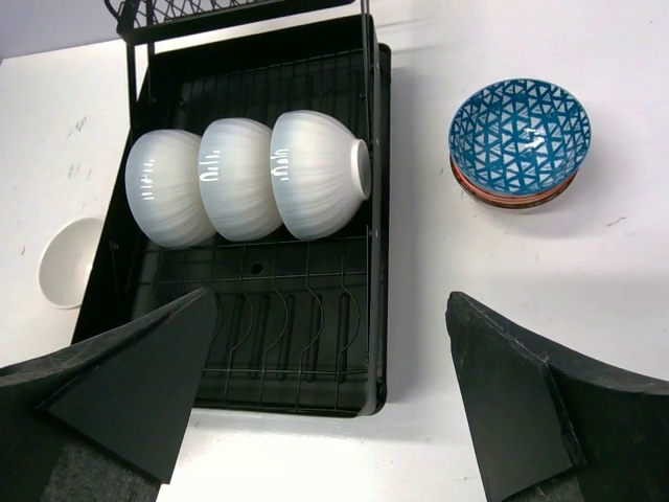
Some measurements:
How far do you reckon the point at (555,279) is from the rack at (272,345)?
28.6 cm
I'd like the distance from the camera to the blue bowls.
41.0 cm
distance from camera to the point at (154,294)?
47.0 cm
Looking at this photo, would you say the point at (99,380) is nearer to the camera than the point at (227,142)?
yes
